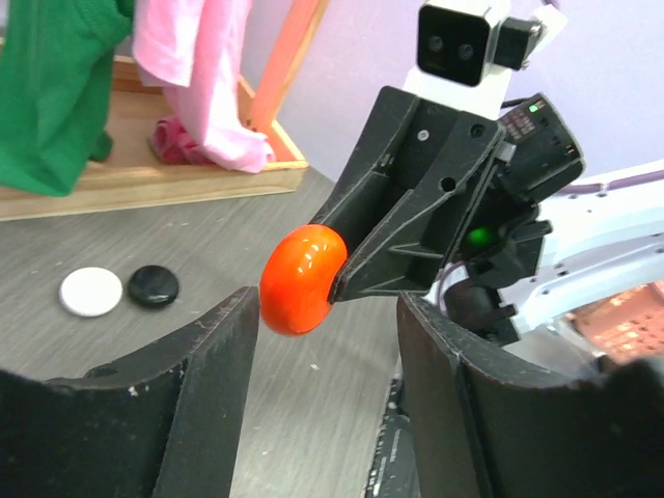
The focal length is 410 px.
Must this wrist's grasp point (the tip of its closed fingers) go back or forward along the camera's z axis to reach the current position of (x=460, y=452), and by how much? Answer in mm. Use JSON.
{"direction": "back", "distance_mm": 71}

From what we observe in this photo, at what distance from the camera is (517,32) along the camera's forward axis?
0.667 feet

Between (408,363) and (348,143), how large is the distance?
63.1 centimetres

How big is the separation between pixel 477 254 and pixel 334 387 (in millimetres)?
227

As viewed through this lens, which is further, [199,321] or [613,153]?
[613,153]

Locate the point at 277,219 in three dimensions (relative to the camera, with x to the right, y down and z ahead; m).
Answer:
(-0.079, -0.045, 0.588)

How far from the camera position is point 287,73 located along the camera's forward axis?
569 mm

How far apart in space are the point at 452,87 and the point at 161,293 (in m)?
0.324

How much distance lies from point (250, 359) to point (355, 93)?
0.611 metres

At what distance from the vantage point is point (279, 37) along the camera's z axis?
56.8 centimetres

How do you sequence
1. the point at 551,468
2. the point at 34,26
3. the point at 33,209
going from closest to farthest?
the point at 551,468
the point at 34,26
the point at 33,209

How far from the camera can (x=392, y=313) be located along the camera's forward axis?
1.899 ft

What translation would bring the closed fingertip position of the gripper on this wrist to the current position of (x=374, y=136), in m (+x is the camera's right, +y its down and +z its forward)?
(0.025, -0.079, 0.072)

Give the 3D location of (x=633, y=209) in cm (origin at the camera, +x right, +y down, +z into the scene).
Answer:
(24.9, -3.4, 33.2)

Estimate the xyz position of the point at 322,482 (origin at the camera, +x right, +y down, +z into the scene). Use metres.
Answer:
(-0.010, 0.219, 0.380)

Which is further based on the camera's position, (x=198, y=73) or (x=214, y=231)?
(x=214, y=231)

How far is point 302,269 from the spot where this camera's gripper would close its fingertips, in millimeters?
14

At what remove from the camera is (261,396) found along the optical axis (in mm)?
406

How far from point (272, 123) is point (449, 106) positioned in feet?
1.495

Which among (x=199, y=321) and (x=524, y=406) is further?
(x=199, y=321)

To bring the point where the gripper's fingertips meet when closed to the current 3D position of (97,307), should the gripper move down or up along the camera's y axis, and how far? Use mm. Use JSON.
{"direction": "down", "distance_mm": 35}

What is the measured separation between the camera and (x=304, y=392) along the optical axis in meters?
0.431

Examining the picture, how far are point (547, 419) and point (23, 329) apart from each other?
41.1 centimetres

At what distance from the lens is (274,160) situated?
625mm

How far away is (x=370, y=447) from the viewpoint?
42.8 cm

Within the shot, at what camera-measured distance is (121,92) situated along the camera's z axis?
23.16 inches

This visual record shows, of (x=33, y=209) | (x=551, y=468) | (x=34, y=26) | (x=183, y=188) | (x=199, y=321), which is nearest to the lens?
(x=551, y=468)
